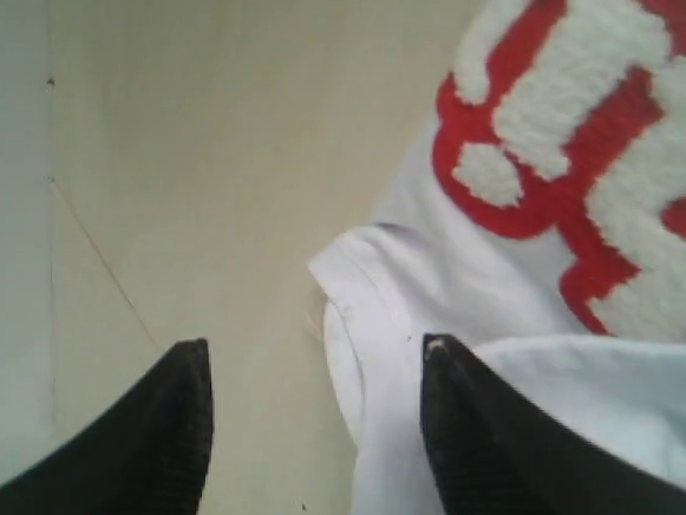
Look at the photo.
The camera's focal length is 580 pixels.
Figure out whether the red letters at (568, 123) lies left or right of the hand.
right
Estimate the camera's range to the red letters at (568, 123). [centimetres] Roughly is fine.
around 13 centimetres
